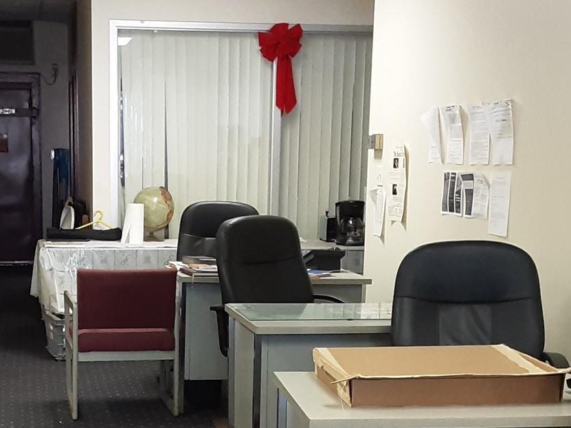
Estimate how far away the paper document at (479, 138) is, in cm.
528.5
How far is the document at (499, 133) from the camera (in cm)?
488.5
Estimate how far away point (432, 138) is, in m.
5.734
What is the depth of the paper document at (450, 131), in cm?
552.5
